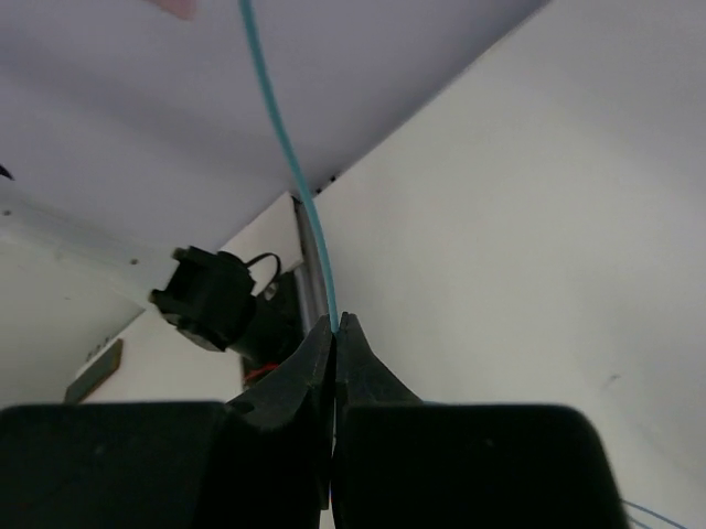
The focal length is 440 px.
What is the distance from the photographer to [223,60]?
0.567 meters

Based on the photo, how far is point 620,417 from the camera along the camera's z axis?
0.823ft

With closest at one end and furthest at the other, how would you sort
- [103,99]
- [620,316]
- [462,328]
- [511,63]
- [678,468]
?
[678,468] < [620,316] < [462,328] < [511,63] < [103,99]

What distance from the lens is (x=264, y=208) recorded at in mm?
719

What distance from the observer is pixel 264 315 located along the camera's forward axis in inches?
17.90

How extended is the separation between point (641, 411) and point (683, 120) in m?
0.225

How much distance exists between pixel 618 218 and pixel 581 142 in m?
0.094

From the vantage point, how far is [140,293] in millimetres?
384

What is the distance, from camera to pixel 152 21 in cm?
52.6

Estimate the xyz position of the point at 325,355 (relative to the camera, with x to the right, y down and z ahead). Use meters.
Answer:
(-0.007, 0.021, 0.104)

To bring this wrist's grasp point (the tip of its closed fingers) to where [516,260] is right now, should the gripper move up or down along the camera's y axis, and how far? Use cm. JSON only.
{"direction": "up", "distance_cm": 2.5}

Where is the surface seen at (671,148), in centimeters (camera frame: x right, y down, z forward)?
(23.4, -8.9, 31.9)

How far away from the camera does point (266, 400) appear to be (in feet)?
0.255

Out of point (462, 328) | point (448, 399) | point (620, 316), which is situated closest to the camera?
point (620, 316)

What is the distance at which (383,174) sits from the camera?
1.814ft

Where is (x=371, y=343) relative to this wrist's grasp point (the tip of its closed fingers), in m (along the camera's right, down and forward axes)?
(0.020, 0.052, 0.262)

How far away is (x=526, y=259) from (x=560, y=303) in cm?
5.1

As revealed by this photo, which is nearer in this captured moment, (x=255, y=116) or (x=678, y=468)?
(x=678, y=468)

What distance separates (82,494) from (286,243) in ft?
1.914

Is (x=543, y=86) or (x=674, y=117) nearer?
(x=674, y=117)

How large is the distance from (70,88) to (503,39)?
55.8 centimetres

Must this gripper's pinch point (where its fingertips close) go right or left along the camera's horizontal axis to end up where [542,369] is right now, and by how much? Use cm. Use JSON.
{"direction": "right", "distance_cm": 13.2}

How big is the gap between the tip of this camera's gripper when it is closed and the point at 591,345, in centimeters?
21.0

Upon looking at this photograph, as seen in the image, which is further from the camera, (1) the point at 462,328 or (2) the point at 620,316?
(1) the point at 462,328

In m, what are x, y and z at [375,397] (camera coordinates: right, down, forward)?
(0.004, 0.023, 0.079)

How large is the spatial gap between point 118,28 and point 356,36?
0.966 feet

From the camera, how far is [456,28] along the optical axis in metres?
0.585
